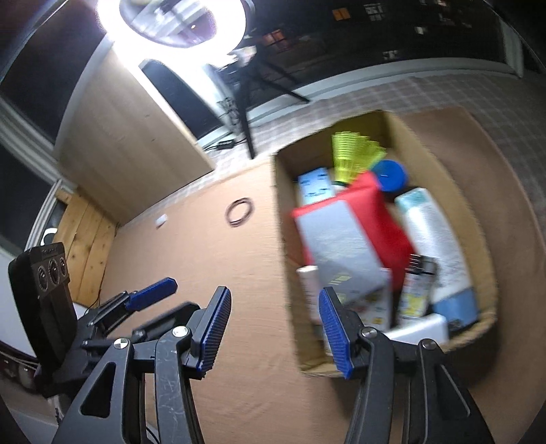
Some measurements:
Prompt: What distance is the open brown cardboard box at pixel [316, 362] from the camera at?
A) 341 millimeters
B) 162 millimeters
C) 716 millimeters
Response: B

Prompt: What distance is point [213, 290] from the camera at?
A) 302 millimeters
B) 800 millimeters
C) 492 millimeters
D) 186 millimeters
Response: A

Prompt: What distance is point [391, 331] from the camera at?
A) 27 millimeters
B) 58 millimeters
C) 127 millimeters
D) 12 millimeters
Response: C

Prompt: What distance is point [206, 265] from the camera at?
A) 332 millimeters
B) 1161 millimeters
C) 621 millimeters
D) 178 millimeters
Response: A

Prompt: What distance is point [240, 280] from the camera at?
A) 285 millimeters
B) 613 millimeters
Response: A

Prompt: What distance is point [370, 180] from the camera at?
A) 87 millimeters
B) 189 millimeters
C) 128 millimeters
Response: B

